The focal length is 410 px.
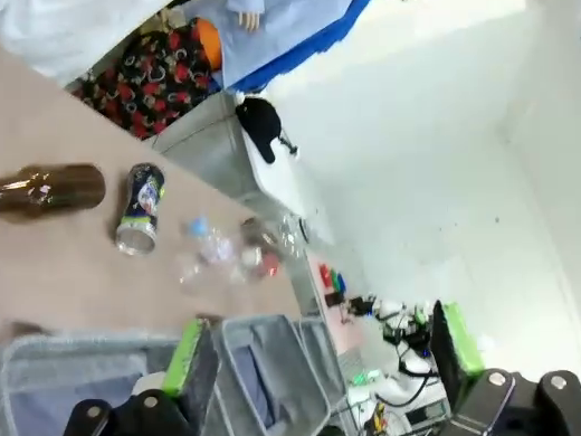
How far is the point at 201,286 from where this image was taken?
689 millimetres

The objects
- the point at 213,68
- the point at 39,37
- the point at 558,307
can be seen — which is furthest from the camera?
the point at 558,307

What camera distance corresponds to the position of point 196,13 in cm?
118.2

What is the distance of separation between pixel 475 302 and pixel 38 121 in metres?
3.613

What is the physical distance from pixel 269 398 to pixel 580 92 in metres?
2.395

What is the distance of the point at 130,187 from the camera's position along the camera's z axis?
54.3 cm

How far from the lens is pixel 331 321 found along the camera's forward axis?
2.122 meters

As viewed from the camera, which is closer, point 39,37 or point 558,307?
point 39,37

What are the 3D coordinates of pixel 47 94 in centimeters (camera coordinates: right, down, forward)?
(-31.7, -15.8, 44.3)

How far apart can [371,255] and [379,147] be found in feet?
3.507

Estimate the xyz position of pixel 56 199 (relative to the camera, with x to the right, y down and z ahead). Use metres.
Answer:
(-0.239, -0.018, 0.366)

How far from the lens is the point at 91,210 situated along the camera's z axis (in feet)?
1.551

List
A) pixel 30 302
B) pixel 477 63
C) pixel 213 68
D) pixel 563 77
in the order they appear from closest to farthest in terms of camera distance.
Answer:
pixel 30 302 < pixel 213 68 < pixel 563 77 < pixel 477 63

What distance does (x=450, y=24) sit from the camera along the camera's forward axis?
80.66 inches

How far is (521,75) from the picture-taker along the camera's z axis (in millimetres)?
2568

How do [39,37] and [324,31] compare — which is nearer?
[39,37]

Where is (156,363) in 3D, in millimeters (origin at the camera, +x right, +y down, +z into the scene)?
(-167, 181, 463)

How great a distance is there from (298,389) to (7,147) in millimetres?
654

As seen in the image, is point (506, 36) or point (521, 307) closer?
point (506, 36)

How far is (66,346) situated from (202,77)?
112.7 centimetres

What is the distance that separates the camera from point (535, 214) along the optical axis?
126.34 inches

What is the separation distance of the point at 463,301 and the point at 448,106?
1725 millimetres

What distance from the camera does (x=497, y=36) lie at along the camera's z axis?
2.133 m
